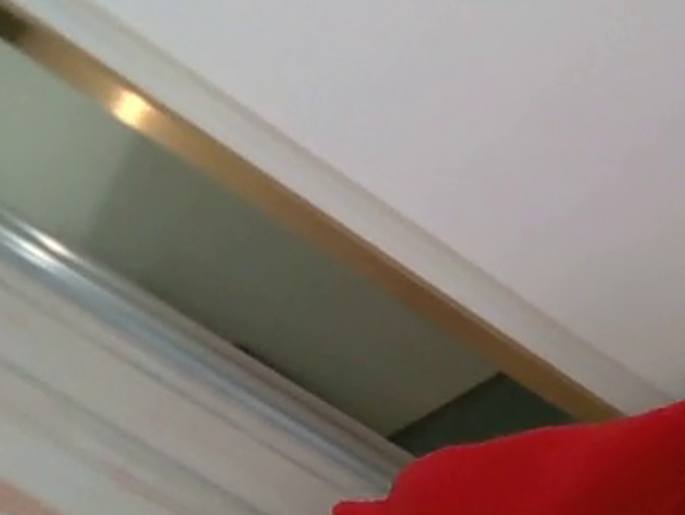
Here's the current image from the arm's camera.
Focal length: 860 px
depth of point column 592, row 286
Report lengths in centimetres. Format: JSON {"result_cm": 84}
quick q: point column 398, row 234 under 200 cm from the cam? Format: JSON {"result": true}
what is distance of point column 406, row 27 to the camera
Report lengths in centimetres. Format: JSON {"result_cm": 70}
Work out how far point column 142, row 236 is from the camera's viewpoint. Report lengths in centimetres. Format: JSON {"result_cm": 369}
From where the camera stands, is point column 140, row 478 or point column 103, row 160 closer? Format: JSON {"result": "point column 140, row 478"}
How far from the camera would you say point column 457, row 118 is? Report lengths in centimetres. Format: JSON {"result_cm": 75}
